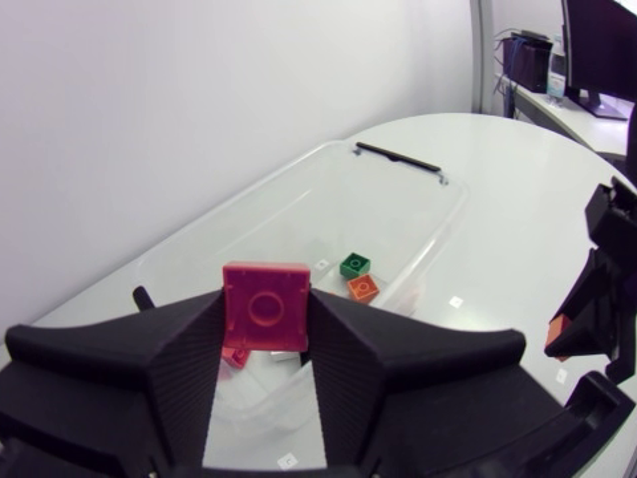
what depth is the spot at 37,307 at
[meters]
around 0.396 metres
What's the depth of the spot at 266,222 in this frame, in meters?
around 0.323 metres
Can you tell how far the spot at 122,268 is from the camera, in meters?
around 0.491 metres
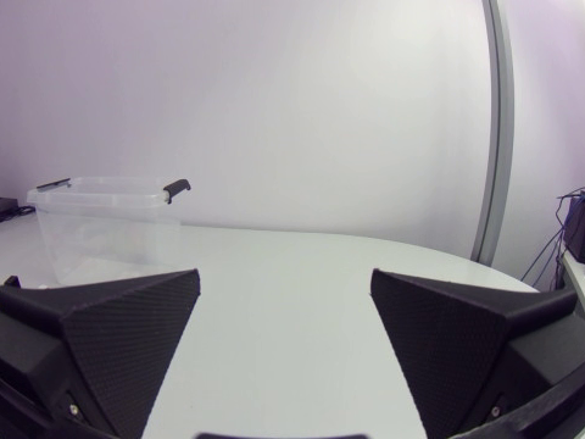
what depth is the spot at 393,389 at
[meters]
around 0.259 metres
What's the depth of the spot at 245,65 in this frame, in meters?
around 0.683 metres
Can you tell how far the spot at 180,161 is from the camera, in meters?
around 0.758 metres
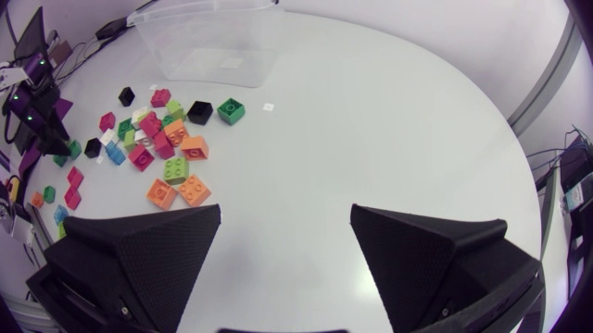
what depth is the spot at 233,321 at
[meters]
around 0.181 metres
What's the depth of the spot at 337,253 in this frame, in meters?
around 0.227 metres
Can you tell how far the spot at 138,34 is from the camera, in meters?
around 0.584 metres
